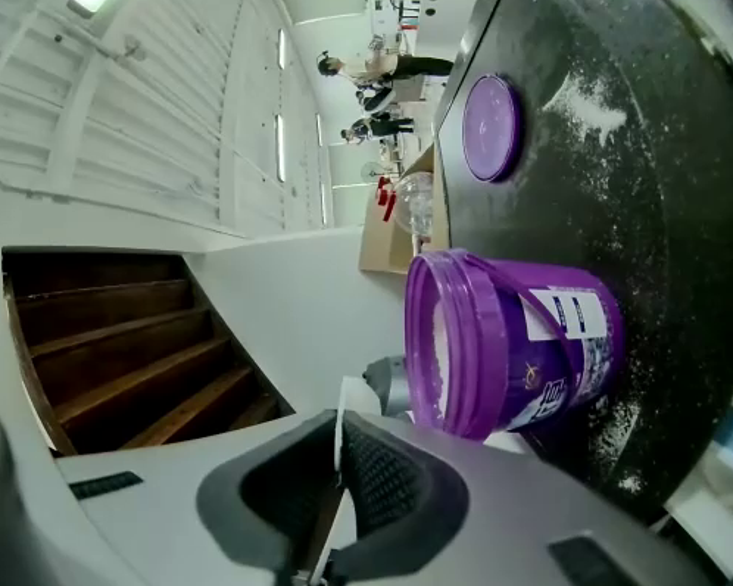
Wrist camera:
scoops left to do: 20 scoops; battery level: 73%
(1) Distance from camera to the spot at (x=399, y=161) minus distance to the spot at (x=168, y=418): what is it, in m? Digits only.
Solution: 4.33
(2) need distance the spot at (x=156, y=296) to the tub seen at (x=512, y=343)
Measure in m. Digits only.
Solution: 1.67
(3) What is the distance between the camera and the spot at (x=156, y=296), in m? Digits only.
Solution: 1.04
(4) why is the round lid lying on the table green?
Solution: the round lid on the table is actually purple, not green.
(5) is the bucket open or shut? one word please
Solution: open
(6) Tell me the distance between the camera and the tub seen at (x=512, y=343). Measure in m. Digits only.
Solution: 0.11
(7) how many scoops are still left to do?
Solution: there are 20 scoops left to do.
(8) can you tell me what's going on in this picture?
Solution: a gripper is next to a bucket of white powder on a dark, powder-dusted table, with a few people in the background of a big white room.
